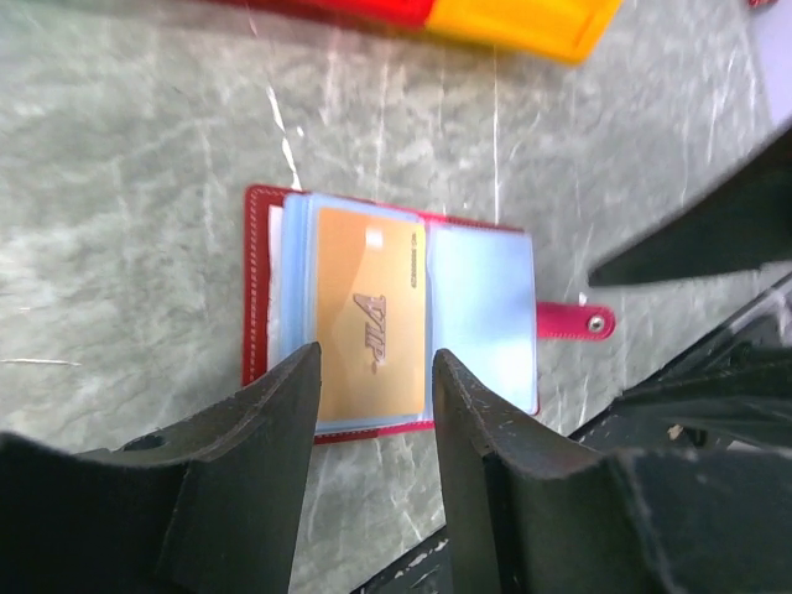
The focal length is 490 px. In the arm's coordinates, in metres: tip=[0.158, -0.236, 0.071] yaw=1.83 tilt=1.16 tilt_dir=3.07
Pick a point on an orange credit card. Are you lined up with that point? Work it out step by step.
Orange credit card: at (369, 256)
Going straight down, the gripper lands at: (293, 362)
Error right in the picture ≈ 0.025 m
Error up in the picture ≈ 0.045 m
Picture right, in the arm's axes = (cos(yaw), sin(yaw)) = (cos(1.83), sin(1.83)) = (-0.256, 0.967)
Picture up, in the arm's axes = (-sin(yaw), cos(yaw)) = (-0.967, -0.256)
Move = error right · picture right + error up · picture up = 0.025 · (-0.256, 0.967) + 0.045 · (-0.967, -0.256) = (-0.050, 0.013) m
Goal = tip + move = (0.158, -0.236) + (-0.050, 0.013) = (0.108, -0.223) m
Distance to move = √((-0.050)² + 0.013²) = 0.052 m
Lined up (within 0.02 m)? 0.052 ≥ 0.02, so no
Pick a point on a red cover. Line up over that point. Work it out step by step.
Red cover: at (559, 321)
Going straight down, the gripper lands at: (293, 362)
Error right in the picture ≈ 0.155 m
Error up in the picture ≈ 0.027 m
Picture right, in the arm's axes = (cos(yaw), sin(yaw)) = (cos(1.83), sin(1.83)) = (-0.256, 0.967)
Picture up, in the arm's axes = (-sin(yaw), cos(yaw)) = (-0.967, -0.256)
Move = error right · picture right + error up · picture up = 0.155 · (-0.256, 0.967) + 0.027 · (-0.967, -0.256) = (-0.066, 0.143) m
Goal = tip + move = (0.158, -0.236) + (-0.066, 0.143) = (0.092, -0.093) m
Distance to move = √((-0.066)² + 0.143²) = 0.157 m
Already lined up (within 0.02 m)? 0.157 ≥ 0.02, so no
